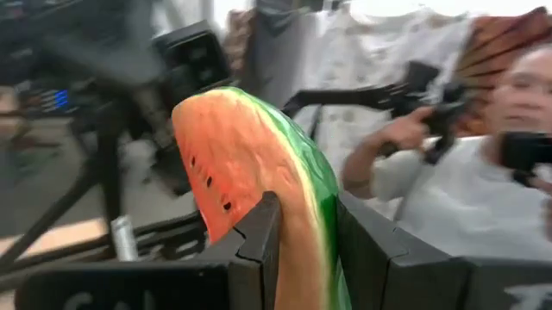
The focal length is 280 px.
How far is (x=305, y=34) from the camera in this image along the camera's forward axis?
8.211 feet

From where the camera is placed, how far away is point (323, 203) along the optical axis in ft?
0.307

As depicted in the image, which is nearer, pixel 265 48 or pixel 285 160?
pixel 285 160

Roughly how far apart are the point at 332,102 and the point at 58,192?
98.57 inches

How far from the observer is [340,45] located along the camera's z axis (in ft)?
7.263

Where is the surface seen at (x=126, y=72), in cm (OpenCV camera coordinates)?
(-10.1, -5.7, 18.5)

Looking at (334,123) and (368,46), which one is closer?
(368,46)

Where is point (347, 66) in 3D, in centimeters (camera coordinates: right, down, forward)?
(53.8, -71.9, 218.8)

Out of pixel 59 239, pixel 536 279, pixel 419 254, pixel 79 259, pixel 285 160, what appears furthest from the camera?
pixel 59 239

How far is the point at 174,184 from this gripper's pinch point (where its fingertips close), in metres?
0.139

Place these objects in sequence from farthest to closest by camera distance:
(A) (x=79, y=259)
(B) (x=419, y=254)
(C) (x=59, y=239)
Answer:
(C) (x=59, y=239) > (A) (x=79, y=259) > (B) (x=419, y=254)

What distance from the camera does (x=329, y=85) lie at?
2.292m

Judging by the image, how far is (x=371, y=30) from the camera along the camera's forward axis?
6.770 ft

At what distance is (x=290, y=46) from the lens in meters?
2.658

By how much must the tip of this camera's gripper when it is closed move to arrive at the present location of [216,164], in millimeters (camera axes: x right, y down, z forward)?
(-37, -17, 11)

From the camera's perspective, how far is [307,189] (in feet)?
0.304

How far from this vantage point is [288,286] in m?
0.097

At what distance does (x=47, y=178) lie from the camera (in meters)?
2.421

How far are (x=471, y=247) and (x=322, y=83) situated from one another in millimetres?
1902

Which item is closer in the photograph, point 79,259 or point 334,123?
point 79,259

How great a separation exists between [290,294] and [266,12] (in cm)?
315.7

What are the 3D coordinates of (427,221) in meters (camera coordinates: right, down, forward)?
(0.382, 0.163, 0.713)

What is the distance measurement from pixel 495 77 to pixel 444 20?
1.647 ft

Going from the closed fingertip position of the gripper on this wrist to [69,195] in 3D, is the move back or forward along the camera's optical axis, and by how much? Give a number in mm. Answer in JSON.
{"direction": "forward", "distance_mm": 443}

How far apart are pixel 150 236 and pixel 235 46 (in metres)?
2.867

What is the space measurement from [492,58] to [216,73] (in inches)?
77.22

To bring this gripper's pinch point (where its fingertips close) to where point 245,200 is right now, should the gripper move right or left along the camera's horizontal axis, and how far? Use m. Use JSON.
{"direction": "left", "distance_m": 0.024}
